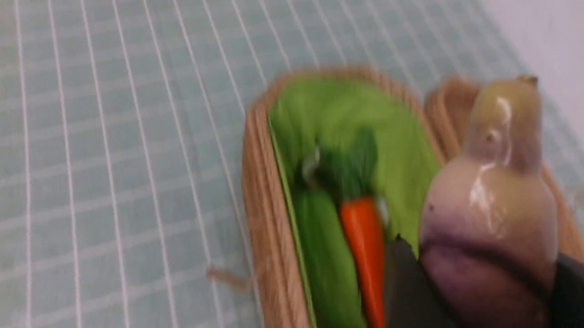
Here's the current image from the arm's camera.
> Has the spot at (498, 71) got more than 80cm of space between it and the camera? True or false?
false
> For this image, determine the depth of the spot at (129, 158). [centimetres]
49cm
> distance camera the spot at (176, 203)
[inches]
18in
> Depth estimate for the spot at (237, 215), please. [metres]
0.47m
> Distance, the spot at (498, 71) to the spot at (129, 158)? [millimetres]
571mm
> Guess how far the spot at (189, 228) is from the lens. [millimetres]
450mm
